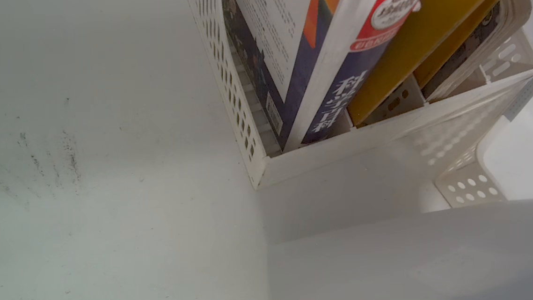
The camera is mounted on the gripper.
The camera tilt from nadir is 20°.
